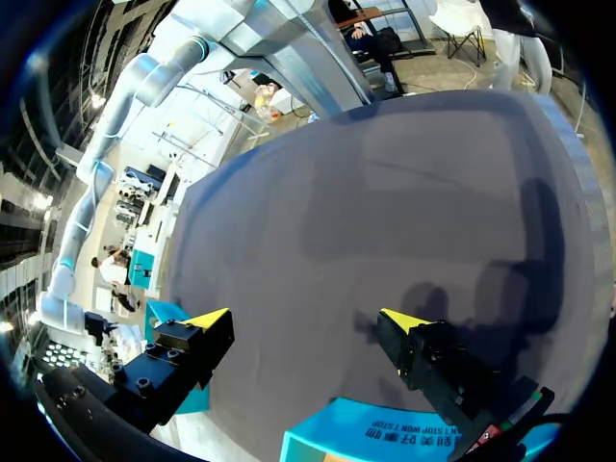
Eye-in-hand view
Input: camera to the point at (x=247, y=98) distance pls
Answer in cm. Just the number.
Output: 245.2
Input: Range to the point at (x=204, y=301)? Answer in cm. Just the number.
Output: 56.8
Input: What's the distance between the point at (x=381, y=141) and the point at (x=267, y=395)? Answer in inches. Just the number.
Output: 23.6
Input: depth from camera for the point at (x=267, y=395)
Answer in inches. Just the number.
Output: 13.3
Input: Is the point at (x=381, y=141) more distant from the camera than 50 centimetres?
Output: no
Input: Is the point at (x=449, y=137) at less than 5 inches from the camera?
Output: no
